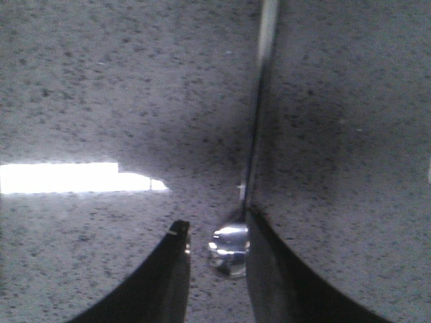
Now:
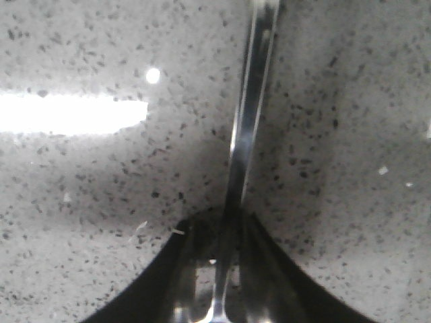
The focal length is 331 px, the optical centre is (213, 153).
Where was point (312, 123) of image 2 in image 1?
[294, 93]
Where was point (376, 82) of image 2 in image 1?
[327, 68]
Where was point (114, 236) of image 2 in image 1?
[179, 169]
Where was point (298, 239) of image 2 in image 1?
[293, 169]
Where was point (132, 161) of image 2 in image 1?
[191, 119]
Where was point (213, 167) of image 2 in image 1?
[238, 122]
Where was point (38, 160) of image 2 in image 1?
[139, 119]
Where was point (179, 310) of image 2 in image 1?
on the gripper
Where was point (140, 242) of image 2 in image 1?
[195, 173]
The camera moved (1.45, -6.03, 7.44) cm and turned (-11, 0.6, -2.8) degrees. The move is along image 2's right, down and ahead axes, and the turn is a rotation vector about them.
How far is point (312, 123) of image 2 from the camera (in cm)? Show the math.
Match in image 1: (294, 93)
Lens distortion: small
With the camera's turn undone = (294, 93) rotated by (11, -0.6, 2.8) degrees = (299, 29)
Disparity in y = 29 - 123 = -94 px
Pixels from centre = 29 - 153 = -124 px
Depth = (focal length * move down - pixels from centre * move ahead) / disparity = (331 * (-6.03) - (-124) * 7.44) / (-94) = (-1995.93 - (-922.56)) / (-94) = -1073.37 / (-94) = 11.4 cm
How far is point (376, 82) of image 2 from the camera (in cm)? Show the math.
Match in image 1: (327, 68)
Lens distortion: small
With the camera's turn undone = (327, 68) rotated by (11, -0.6, 2.8) degrees = (337, 3)
Disparity in y = 3 - 82 = -79 px
Pixels from centre = 3 - 153 = -150 px
Depth = (focal length * move down - pixels from centre * move ahead) / disparity = (331 * (-6.03) - (-150) * 7.44) / (-79) = (-1995.93 - (-1116)) / (-79) = -879.93 / (-79) = 11.1 cm
